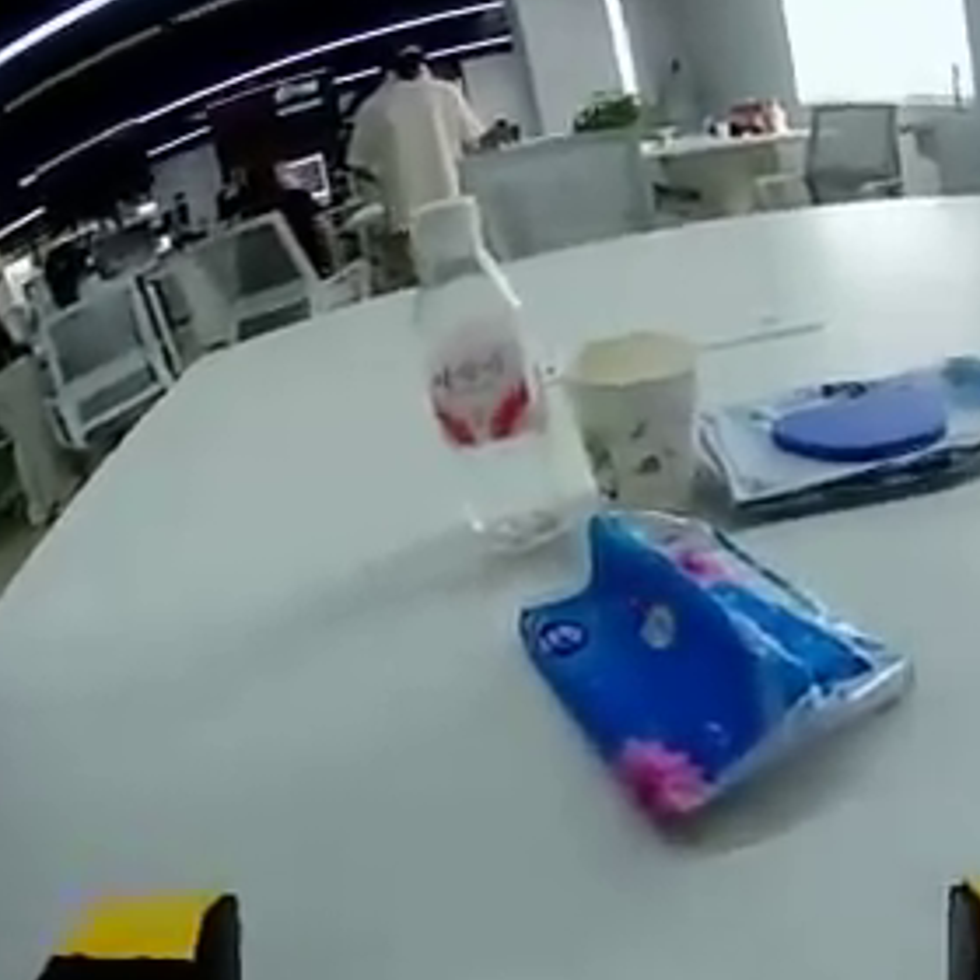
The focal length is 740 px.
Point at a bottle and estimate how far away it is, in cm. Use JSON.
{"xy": [488, 404], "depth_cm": 33.2}
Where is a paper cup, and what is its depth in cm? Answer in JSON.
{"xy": [628, 386], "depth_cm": 33.0}
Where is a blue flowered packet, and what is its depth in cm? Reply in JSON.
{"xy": [698, 666], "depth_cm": 26.5}
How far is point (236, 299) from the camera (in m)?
2.550
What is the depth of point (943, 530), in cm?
32.9
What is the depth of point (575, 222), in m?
1.659
